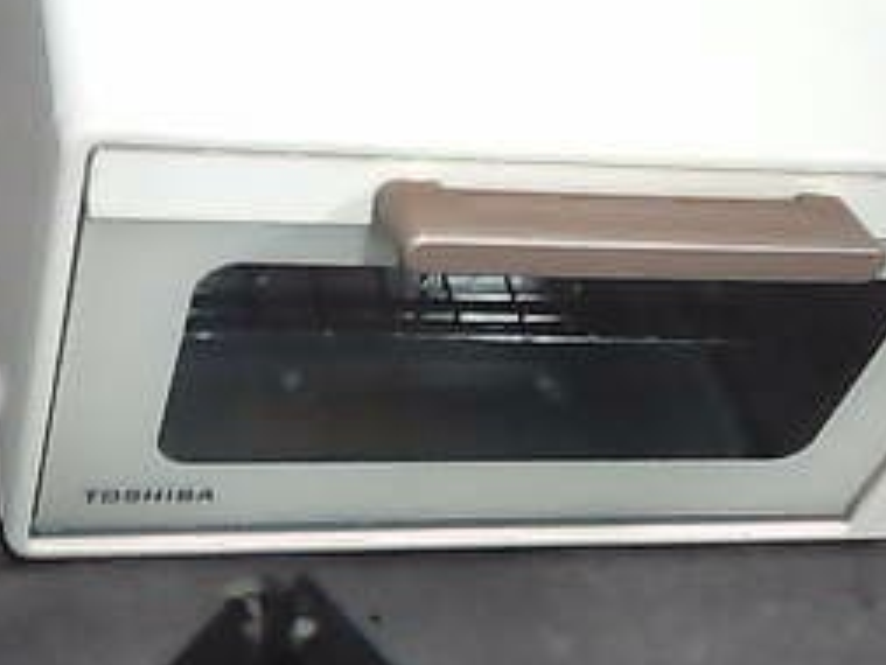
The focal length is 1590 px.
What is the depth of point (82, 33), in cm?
39.6
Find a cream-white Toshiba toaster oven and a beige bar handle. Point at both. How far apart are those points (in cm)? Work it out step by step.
Cream-white Toshiba toaster oven: at (499, 159), depth ≈ 39.9 cm
Beige bar handle: at (551, 236), depth ≈ 38.8 cm
Difference in the image plane ≈ 2.3 cm
Depth difference = 39.9 - 38.8 = 1.1 cm
Distance = sqrt(difference in the image plane^2 + depth difference^2) = sqrt(2.3^2 + 1.1^2) = 2.5 cm
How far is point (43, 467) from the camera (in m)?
0.47
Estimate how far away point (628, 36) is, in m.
0.45
